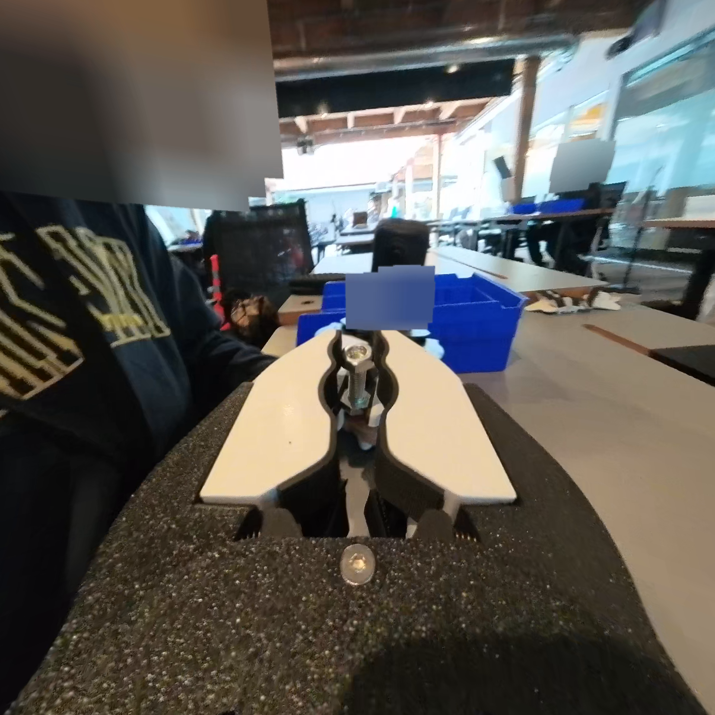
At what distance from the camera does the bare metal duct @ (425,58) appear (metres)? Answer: Roughly 3.688 m from the viewpoint.
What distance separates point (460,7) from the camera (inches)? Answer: Its depth is about 139.3 in.
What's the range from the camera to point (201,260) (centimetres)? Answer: About 320.1 cm.
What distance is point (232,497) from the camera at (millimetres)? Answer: Looks like 62 mm.
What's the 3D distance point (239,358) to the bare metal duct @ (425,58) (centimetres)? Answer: Roughly 506.6 cm.
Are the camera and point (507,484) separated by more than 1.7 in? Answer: Yes
